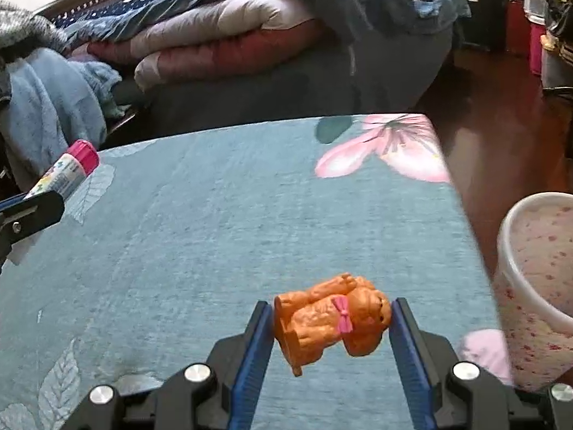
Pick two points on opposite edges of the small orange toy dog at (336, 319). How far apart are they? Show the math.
Real size ≈ 3.9 cm
Edges: (275, 338), (390, 304)
Size in pixels = √((390 - 275)² + (338 - 304)²) = 120 px
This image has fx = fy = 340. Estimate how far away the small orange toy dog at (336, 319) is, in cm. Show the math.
Distance = focal length × real size / size in pixels = 340 × 3.9 / 120 = 11.1 cm
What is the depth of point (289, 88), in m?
0.599
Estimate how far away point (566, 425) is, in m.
0.050
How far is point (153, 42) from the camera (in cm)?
67.3
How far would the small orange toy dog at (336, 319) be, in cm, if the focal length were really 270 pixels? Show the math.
Distance = focal length × real size / size in pixels = 270 × 3.9 / 120 = 8.8 cm
